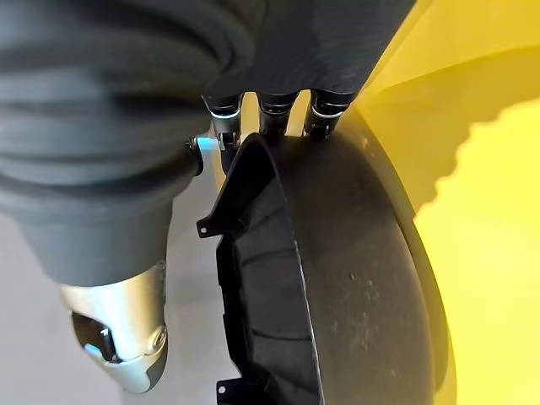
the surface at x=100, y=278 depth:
3 in
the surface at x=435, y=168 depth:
6 in
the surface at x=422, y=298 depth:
4 in
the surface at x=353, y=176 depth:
4 in
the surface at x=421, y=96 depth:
6 in
